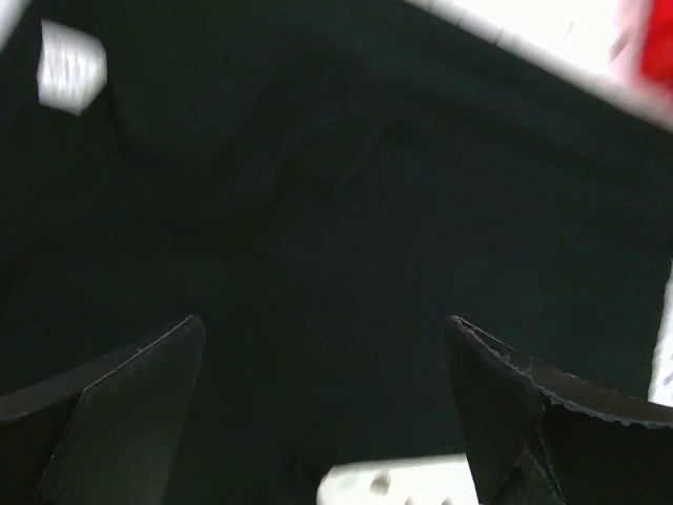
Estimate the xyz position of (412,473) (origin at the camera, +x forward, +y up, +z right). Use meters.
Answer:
(0.347, -0.186, 0.059)

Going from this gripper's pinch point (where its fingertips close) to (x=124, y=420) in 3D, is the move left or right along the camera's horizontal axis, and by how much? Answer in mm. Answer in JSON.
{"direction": "left", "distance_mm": 42}

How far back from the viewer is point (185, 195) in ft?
0.841

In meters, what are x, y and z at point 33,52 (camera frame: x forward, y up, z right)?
(0.223, 0.112, -0.170)

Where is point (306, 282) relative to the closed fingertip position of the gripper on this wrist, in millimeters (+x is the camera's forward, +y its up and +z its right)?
(148, 5, -18)

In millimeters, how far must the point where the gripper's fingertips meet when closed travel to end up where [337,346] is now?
167

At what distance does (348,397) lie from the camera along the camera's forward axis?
12.49 inches

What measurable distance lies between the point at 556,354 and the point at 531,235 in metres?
0.126

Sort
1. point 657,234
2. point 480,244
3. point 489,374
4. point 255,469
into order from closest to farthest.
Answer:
point 489,374
point 255,469
point 480,244
point 657,234

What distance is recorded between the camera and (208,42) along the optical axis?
0.837ft

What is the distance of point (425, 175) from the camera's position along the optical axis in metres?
0.327

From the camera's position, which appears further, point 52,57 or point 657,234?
point 657,234

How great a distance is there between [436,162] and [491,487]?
26.7cm

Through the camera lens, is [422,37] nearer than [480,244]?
Yes

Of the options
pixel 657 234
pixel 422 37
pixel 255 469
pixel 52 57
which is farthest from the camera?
pixel 657 234

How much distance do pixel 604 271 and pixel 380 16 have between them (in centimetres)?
33.6

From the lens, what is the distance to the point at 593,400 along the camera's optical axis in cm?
7.3

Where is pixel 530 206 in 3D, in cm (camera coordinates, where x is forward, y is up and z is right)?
(37.5, 4.5, 17.2)

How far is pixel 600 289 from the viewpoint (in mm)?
424

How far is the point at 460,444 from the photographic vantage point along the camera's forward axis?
0.365 meters

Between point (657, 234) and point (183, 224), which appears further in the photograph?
point (657, 234)

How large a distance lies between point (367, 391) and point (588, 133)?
32.5 centimetres

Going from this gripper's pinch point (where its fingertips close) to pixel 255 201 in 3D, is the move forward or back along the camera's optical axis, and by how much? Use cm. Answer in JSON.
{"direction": "forward", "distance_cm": 12.6}

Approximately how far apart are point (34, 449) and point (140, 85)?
9.11 inches

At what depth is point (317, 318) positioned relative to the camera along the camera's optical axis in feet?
0.989

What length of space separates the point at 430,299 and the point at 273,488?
187 millimetres

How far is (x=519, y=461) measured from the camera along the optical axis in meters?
0.085
